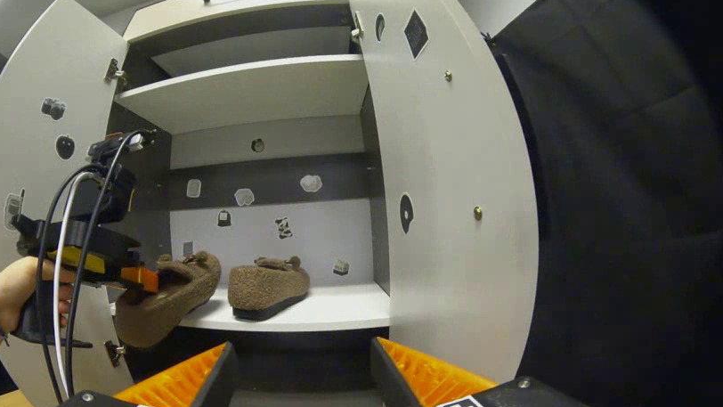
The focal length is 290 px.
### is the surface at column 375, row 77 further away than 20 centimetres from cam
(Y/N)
Y.

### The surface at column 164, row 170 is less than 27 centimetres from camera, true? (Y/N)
N.

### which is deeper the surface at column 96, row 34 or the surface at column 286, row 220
The surface at column 286, row 220.

